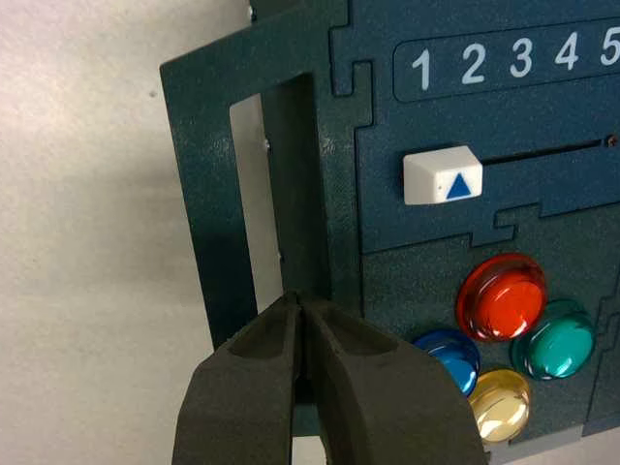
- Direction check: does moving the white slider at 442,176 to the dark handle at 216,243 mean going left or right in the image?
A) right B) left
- B)
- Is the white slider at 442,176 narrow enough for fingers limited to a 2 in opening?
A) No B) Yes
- B)
